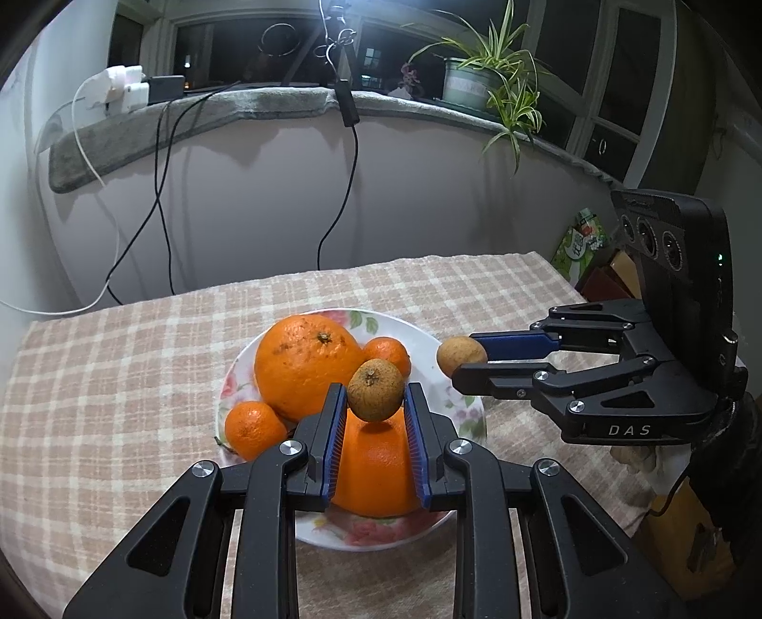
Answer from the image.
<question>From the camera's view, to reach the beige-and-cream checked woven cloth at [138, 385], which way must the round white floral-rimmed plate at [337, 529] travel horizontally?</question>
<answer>left</answer>
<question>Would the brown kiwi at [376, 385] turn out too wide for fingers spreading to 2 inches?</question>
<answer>No.</answer>
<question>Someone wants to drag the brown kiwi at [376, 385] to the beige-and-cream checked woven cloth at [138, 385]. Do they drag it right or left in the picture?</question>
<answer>left</answer>
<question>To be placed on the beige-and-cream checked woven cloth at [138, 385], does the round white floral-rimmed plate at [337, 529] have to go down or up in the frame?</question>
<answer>up</answer>
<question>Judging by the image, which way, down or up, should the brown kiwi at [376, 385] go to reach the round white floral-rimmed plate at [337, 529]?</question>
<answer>down</answer>
